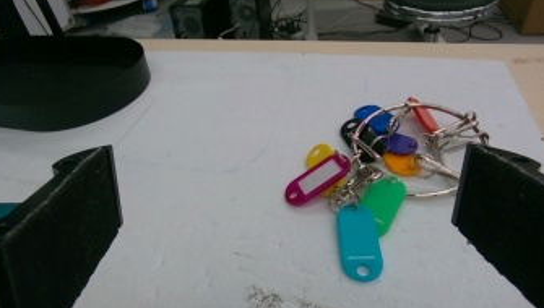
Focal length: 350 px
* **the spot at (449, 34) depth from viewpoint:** 188.7 cm
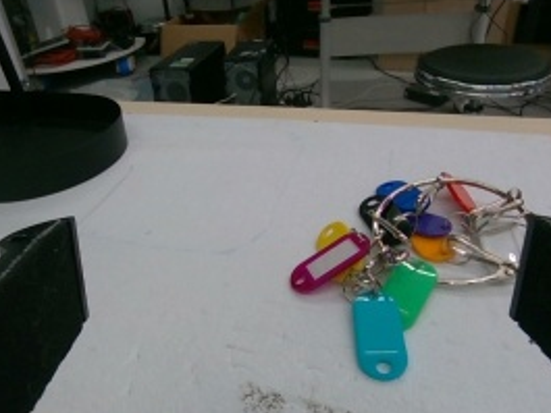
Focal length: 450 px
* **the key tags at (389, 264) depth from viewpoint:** 24.1 cm
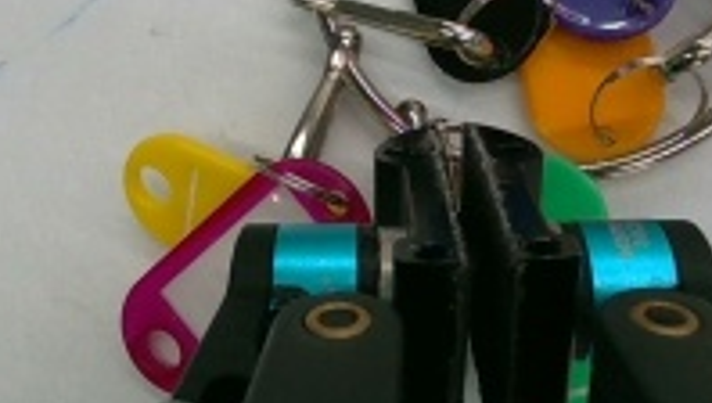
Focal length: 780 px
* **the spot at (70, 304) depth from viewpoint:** 13.5 cm
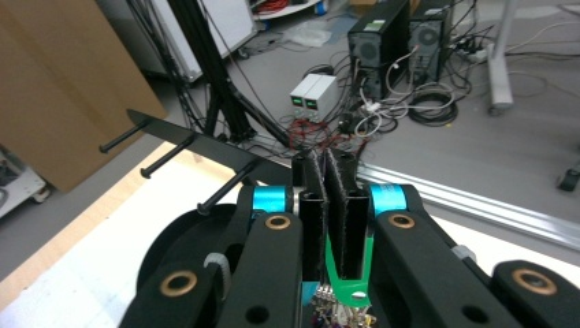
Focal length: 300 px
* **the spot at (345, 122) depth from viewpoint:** 145.7 cm
